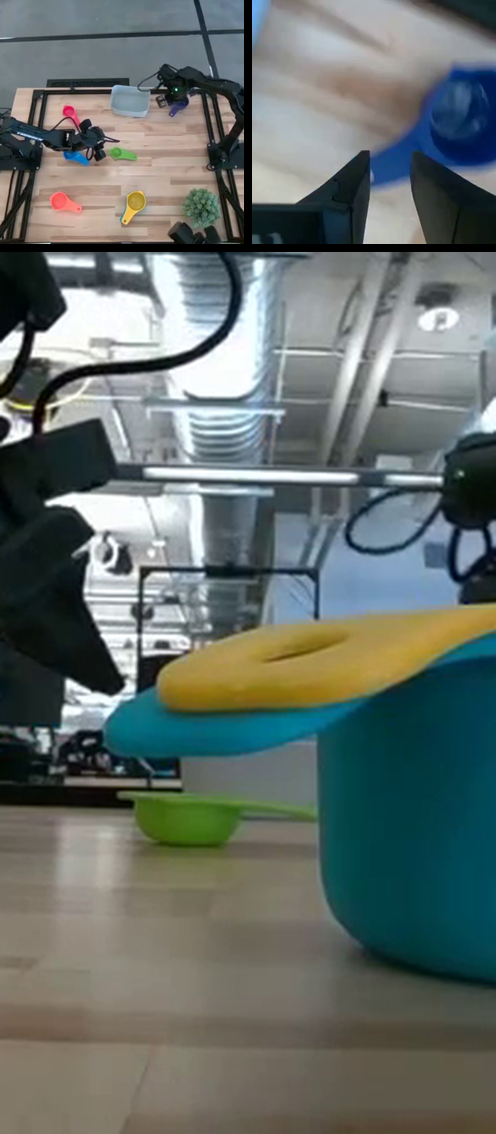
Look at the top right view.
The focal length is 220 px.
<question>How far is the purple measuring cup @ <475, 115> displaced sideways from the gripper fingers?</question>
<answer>79 mm right</answer>
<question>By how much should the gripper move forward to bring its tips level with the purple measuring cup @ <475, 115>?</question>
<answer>81 mm</answer>
